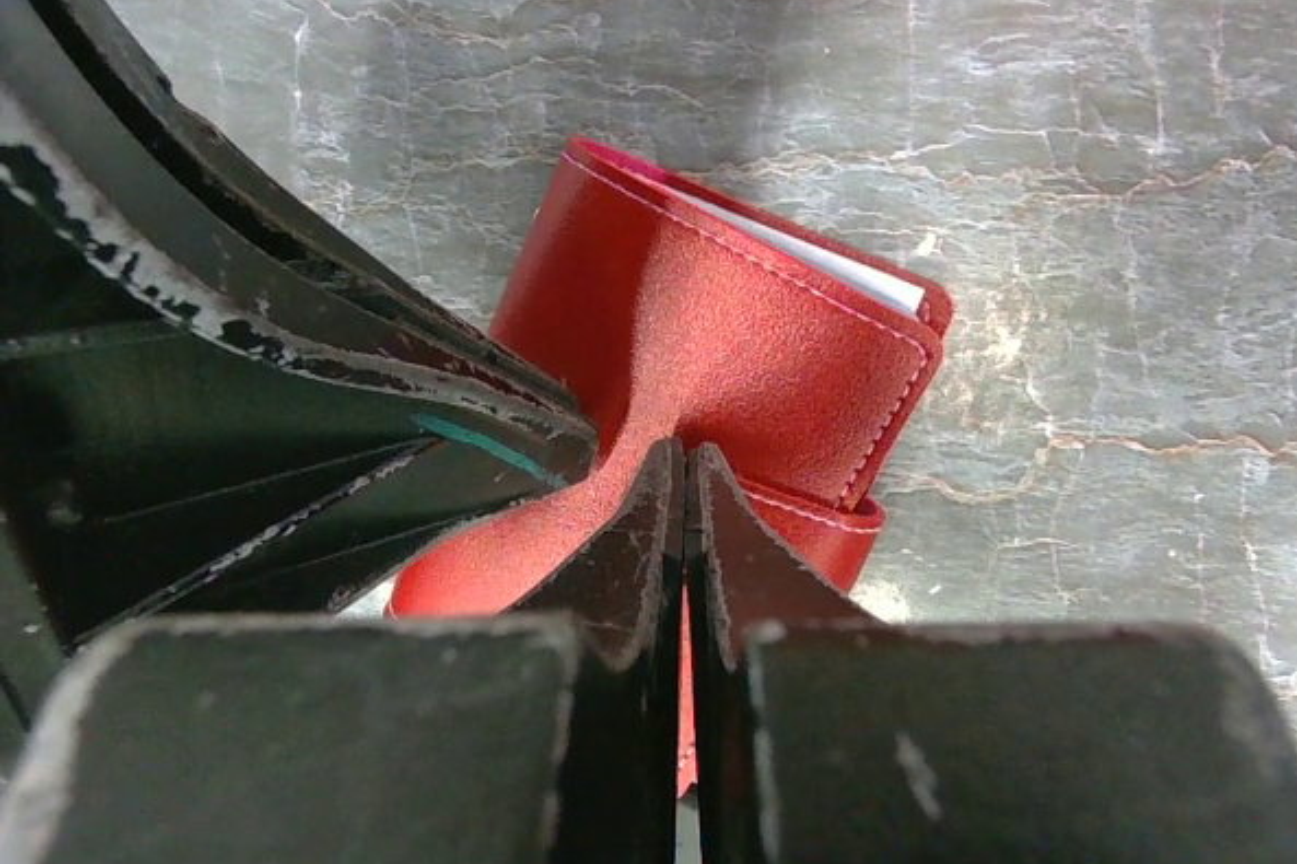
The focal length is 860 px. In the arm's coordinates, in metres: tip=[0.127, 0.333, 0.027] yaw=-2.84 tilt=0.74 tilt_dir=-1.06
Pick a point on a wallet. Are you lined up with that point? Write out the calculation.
Wallet: pixel (696, 318)
Spot straight below the gripper: (704, 435)
Error right in the picture ≈ 0.001 m
Error up in the picture ≈ 0.025 m
Picture right, in the arm's axes = (cos(yaw), sin(yaw)) = (cos(-2.84), sin(-2.84)) = (-0.955, -0.297)
Picture up, in the arm's axes = (-sin(yaw), cos(yaw)) = (0.297, -0.955)
Move = error right * picture right + error up * picture up = 0.001 * (-0.955, -0.297) + 0.025 * (0.297, -0.955) = (0.006, -0.024) m
New position = tip + move = (0.127, 0.333) + (0.006, -0.024) = (0.133, 0.309) m
Length of the move = sqrt(0.006^2 + (-0.024)^2) = 0.025 m
Lined up (within 0.02 m)? 0.025 >= 0.02, so no
